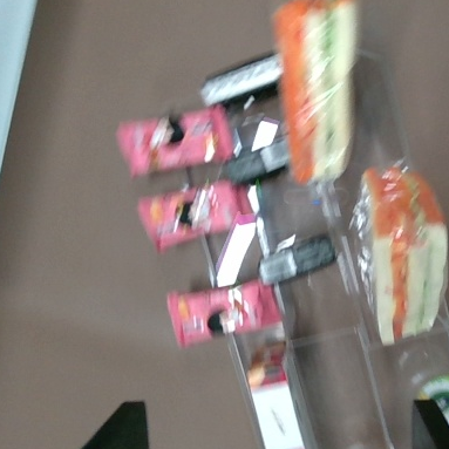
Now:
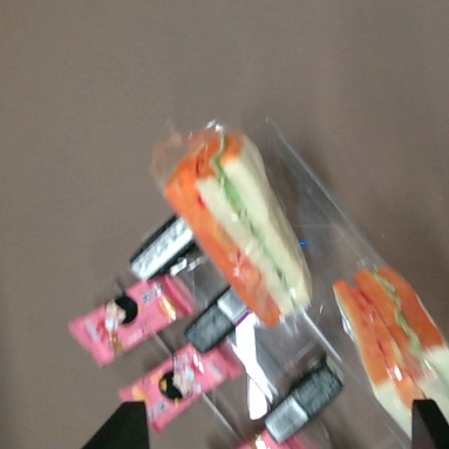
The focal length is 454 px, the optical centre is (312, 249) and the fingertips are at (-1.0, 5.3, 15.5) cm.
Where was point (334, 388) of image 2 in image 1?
[327, 258]
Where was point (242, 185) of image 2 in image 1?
[340, 32]
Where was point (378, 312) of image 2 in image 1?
[397, 193]
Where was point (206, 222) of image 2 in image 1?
[297, 55]
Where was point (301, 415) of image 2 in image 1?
[291, 269]
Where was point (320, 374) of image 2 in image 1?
[321, 242]
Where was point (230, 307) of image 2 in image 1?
[271, 154]
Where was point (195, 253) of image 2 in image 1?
[257, 102]
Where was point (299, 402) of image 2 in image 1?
[294, 258]
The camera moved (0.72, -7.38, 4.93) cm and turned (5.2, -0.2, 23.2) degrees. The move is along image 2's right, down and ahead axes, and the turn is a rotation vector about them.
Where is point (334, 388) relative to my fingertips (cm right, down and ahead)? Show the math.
Match in image 1: (327, 258)
Lens distortion: small
Corrected for the turn = (327, 258) rotated by (-5.2, 0.2, -23.2) degrees = (339, 291)
Shift in y = 291 - 388 = -97 px
Pixels from centre = 291 - 249 = 42 px
Depth = (focal length · move down - pixels from centre · move ahead) / shift = (454 · (-7.38) - 42 · 4.93) / (-97) = (-3350.52 - 207.06) / (-97) = -3557.58 / (-97) = 36.7 cm
Right of the camera = (x - centre x) · depth / focal length = (334 - 312) · 36.7 / 454 = 1.8 cm
Down from the camera = (y - centre y) · depth / focal length = (388 - 249) · 36.7 / 454 = 11.2 cm
Offset = (right, down, depth) - fingertips = (1.8, 11.2, 36.7) - (-1.0, 5.3, 15.5) = (2.8, 5.9, 21.2) cm
Between the fingers? no
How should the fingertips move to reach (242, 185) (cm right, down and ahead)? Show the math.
Match in image 1: (340, 32)
Lens distortion: small
Corrected for the turn = (340, 32) rotated by (-5.2, 0.2, -23.2) degrees = (264, 86)
Shift in y = 86 - 185 = -99 px
Pixels from centre = 86 - 249 = -163 px
Depth = (focal length · move down - pixels from centre · move ahead) / shift = (454 · (-7.38) - (-163) · 4.93) / (-99) = (-3350.52 - (-803.59)) / (-99) = -2546.93 / (-99) = 25.7 cm
Right of the camera = (x - centre x) · depth / focal length = (242 - 312) · 25.7 / 454 = -4.0 cm
Down from the camera = (y - centre y) · depth / focal length = (185 - 249) · 25.7 / 454 = -3.6 cm
Offset = (right, down, depth) - fingertips = (-4.0, -3.6, 25.7) - (-1.0, 5.3, 15.5) = (-3.0, -8.9, 10.2) cm
Between the fingers? no
